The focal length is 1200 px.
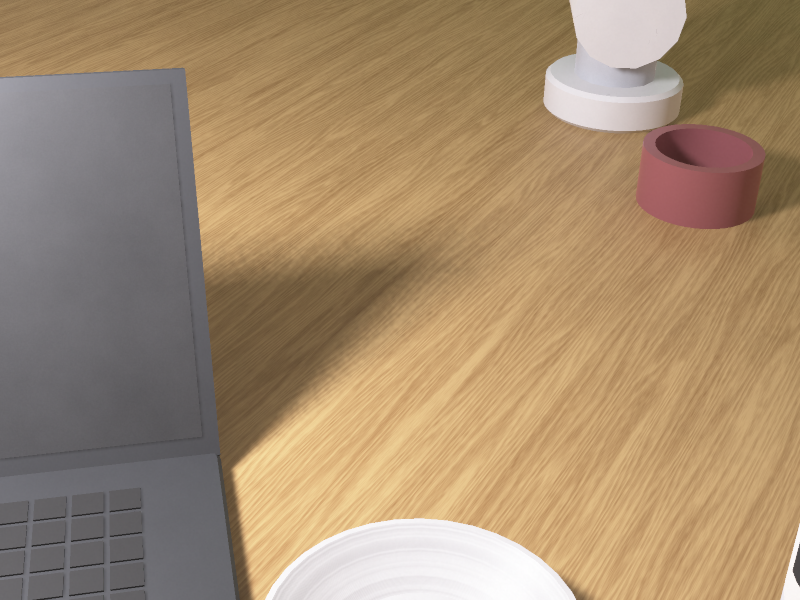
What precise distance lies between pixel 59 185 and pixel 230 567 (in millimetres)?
229

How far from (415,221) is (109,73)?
32.7 centimetres

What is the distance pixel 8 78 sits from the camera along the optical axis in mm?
651

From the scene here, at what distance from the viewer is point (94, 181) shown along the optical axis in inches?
25.84

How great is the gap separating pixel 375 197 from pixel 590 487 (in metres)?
0.377

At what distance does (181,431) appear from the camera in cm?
65.9

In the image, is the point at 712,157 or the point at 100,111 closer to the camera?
the point at 100,111

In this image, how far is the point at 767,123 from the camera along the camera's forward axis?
44.03 inches

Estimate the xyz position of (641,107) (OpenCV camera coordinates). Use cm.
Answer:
(21.7, -17.3, 107.5)

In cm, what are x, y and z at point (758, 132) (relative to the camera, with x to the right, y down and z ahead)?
(32.9, -15.4, 109.9)

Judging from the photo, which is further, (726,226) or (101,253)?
(726,226)

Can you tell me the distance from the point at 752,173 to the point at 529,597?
472mm

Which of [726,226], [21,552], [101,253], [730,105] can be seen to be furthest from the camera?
[730,105]

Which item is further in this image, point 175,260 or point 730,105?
point 730,105

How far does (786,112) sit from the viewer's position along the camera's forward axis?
1.143m

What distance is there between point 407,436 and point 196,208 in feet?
0.586

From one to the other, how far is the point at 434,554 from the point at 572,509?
93 millimetres

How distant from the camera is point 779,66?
4.108 feet

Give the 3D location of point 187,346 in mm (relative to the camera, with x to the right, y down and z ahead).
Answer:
(-117, 26, 662)

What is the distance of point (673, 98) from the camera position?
1.092m

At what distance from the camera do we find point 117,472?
646mm

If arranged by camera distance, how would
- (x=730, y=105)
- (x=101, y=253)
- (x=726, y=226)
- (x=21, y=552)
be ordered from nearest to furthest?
(x=21, y=552) < (x=101, y=253) < (x=726, y=226) < (x=730, y=105)

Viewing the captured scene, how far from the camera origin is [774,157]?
3.452ft
